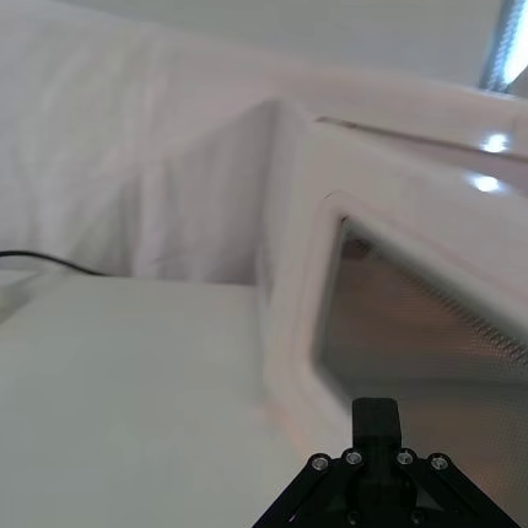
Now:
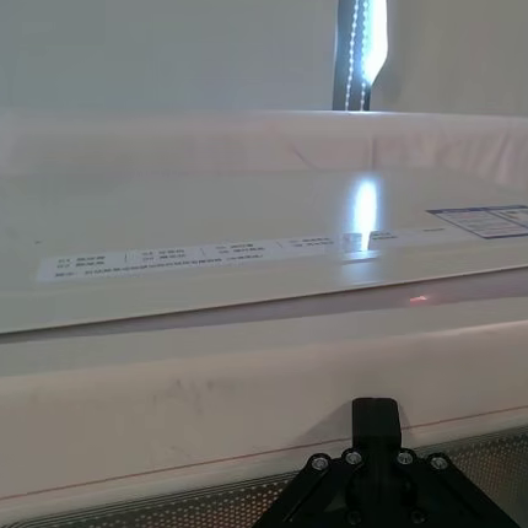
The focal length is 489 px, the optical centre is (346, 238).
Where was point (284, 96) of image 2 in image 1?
[440, 81]
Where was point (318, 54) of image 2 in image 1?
[473, 53]
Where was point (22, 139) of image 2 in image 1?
[302, 73]
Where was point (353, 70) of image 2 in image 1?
[496, 69]
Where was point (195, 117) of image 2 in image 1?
[400, 79]
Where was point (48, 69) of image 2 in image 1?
[290, 34]
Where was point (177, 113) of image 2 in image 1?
[389, 74]
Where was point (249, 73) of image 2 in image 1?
[420, 59]
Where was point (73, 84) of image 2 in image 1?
[302, 47]
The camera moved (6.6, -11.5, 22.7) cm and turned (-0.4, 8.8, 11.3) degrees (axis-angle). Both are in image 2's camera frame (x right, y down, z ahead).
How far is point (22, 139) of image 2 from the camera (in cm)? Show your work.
In image 1: (302, 73)
Lens distortion: small
Corrected for the turn = (302, 73) rotated by (0.4, -8.8, -11.3) degrees = (192, 84)
Disparity in x = 192 - 22 = 170 px
Pixels from centre = 192 - 346 = -154 px
Depth = (focal length · move right - pixels from centre · move ahead) / disparity = (489 · 6.6 - (-154) · 22.7) / 170 = (3227.4 - (-3495.8)) / 170 = 6723.2 / 170 = 39.5 cm
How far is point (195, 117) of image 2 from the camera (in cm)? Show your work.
In image 1: (400, 79)
Lens distortion: small
Corrected for the turn = (400, 79) rotated by (0.4, -8.8, -11.3) degrees = (293, 75)
Disparity in x = 293 - 195 = 98 px
Pixels from centre = 293 - 346 = -53 px
Depth = (focal length · move right - pixels from centre · move ahead) / disparity = (489 · 6.6 - (-53) · 22.7) / 98 = (3227.4 - (-1203.1)) / 98 = 4430.5 / 98 = 45.2 cm
